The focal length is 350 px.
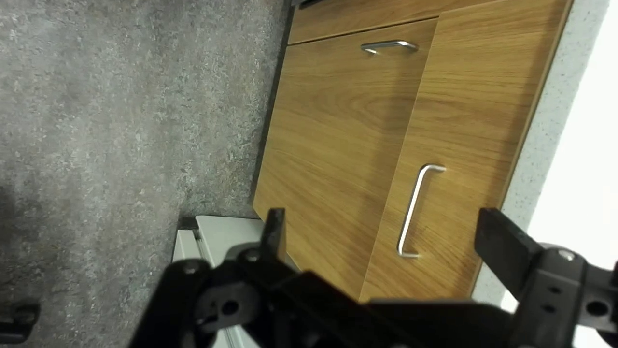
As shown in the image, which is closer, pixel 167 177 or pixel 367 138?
pixel 367 138

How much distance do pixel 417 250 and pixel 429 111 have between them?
15.9cm

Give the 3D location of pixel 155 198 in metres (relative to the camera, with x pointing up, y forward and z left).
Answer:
(-0.070, 1.016, 0.443)

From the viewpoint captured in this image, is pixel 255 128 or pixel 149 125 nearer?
pixel 149 125

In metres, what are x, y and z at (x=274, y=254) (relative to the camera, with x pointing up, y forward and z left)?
(-0.027, 0.122, 0.012)

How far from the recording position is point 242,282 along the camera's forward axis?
0.110 m

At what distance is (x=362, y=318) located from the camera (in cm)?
8.0

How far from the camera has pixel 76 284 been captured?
3.301 ft

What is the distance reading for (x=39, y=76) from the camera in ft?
2.778

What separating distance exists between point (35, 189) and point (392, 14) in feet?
3.121

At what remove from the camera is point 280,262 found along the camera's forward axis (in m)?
0.113

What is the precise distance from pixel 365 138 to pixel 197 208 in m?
0.692

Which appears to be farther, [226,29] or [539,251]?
[226,29]

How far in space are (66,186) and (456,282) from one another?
981 millimetres

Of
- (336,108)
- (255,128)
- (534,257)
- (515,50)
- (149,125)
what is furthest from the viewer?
(255,128)

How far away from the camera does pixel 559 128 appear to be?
281mm

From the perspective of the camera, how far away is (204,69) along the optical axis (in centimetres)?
96.6

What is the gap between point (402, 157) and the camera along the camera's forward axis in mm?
441

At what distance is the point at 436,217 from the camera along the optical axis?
38.1 centimetres

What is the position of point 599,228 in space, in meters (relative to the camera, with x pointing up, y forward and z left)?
(-0.048, 0.310, -0.253)

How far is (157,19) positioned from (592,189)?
95.6cm

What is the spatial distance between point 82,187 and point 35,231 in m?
0.165

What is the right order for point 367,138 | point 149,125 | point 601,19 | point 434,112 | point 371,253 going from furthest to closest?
point 149,125 → point 367,138 → point 371,253 → point 434,112 → point 601,19
